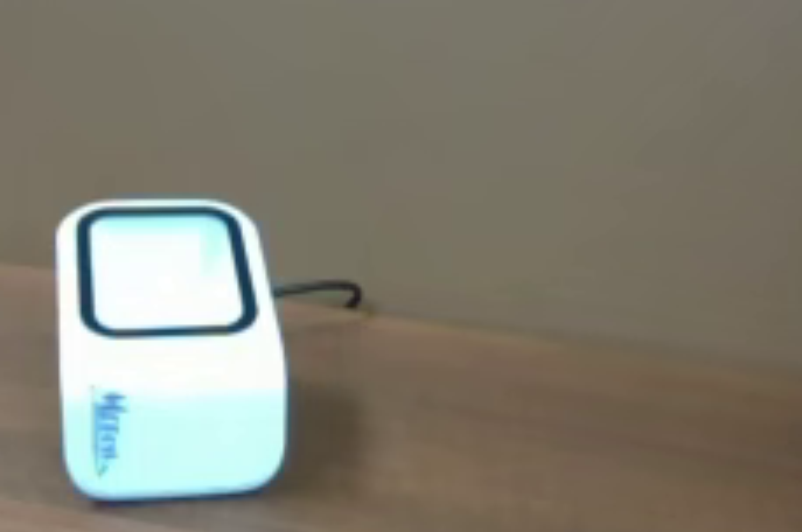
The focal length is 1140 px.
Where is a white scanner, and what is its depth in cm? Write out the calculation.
Location: (173, 348)
Edges: (59, 352), (283, 345)
Apparent size = √((283 - 59)² + (352 - 345)²) = 224 px
True size ≈ 8.8 cm
Distance = focal length × true size / apparent size = 1140 × 8.8 / 224 = 44.8 cm
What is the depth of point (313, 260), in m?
0.642
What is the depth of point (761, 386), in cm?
58.8
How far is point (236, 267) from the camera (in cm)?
48.8
